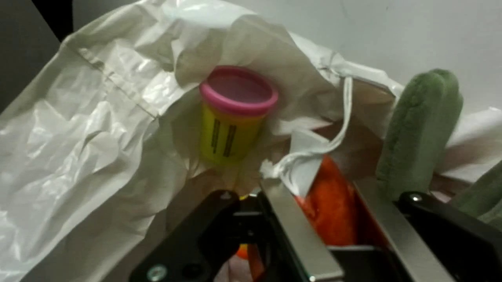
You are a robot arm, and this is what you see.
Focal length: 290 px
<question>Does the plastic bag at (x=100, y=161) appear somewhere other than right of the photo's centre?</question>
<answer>Yes.</answer>
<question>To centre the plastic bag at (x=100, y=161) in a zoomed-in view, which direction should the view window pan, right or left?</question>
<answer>Left.</answer>
